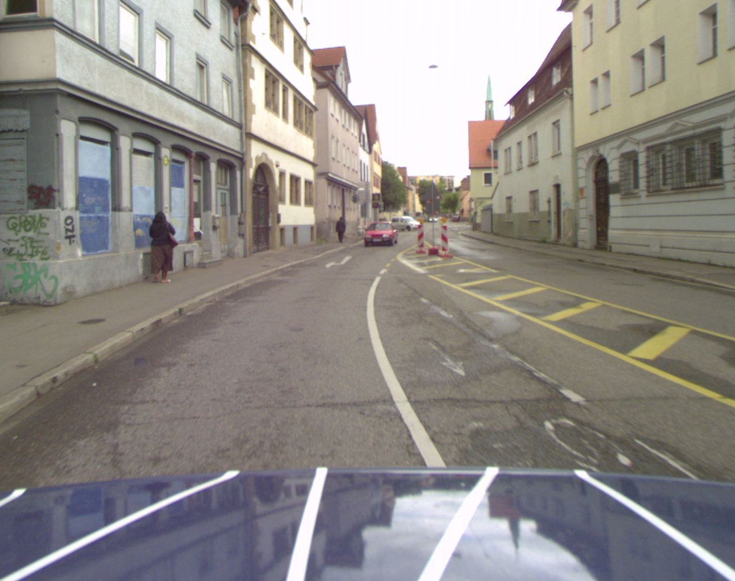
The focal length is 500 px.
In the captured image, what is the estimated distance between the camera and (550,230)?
1063 inches

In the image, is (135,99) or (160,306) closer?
(160,306)

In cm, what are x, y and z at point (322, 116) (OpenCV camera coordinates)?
(-296, -1097, 3036)

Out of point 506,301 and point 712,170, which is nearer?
point 506,301

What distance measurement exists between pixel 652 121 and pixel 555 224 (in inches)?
385

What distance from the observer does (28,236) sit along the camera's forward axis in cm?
830

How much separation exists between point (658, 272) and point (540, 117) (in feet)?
52.1

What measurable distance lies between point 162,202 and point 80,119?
3460 millimetres

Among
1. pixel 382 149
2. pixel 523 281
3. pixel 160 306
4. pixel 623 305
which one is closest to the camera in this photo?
pixel 160 306

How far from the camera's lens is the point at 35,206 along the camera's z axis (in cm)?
820

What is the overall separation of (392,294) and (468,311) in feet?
7.62

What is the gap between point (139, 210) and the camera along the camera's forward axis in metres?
11.3

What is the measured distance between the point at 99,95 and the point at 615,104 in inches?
725

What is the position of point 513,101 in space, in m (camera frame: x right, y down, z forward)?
(9.57, -12.58, 33.04)

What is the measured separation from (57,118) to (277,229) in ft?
45.5

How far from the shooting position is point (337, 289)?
40.1 ft

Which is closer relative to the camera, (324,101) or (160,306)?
(160,306)

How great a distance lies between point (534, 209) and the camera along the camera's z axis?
29.9 meters

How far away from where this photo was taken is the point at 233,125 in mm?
16716

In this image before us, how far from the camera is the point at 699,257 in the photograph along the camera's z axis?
15.2 m

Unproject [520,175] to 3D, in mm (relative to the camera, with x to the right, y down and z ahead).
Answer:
(9453, -7329, 31974)

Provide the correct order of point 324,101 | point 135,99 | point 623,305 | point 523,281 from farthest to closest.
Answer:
point 324,101, point 523,281, point 135,99, point 623,305

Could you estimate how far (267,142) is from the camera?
19839mm
